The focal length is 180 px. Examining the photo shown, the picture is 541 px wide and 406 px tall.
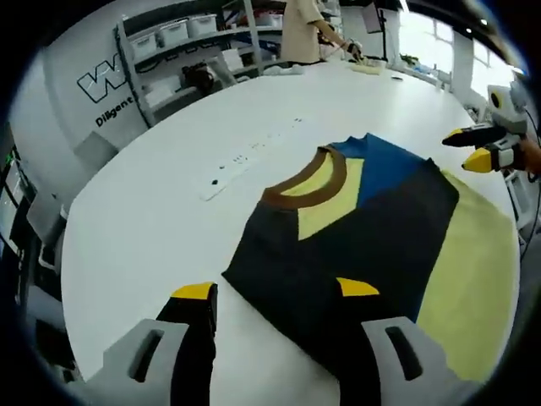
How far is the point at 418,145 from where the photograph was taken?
0.864ft

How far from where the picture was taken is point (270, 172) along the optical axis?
10.19 inches

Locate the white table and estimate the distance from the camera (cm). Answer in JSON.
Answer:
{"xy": [144, 228], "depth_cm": 22.4}

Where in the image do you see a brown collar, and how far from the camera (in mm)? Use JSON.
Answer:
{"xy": [308, 189], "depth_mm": 223}

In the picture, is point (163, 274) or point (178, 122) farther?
point (178, 122)

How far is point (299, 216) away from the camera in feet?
0.652

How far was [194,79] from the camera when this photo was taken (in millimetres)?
1440

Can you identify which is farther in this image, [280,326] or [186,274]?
[186,274]

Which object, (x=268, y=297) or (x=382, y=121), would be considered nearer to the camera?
(x=268, y=297)

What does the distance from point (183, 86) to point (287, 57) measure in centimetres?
129.9

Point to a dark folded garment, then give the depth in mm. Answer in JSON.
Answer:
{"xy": [354, 245], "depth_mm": 163}

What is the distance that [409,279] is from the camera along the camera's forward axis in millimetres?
126

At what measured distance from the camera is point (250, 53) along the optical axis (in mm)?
1935

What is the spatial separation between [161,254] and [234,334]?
5.47 inches

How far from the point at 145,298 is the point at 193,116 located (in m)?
0.561

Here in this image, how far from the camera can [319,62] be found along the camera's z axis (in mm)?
1155

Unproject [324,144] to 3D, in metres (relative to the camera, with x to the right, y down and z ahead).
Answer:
(0.086, -0.101, 0.289)

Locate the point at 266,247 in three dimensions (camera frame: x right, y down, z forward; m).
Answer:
(-0.008, 0.045, 0.179)

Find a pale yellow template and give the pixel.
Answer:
(473, 271)

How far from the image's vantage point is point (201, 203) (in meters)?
0.239

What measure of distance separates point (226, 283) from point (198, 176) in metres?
0.191
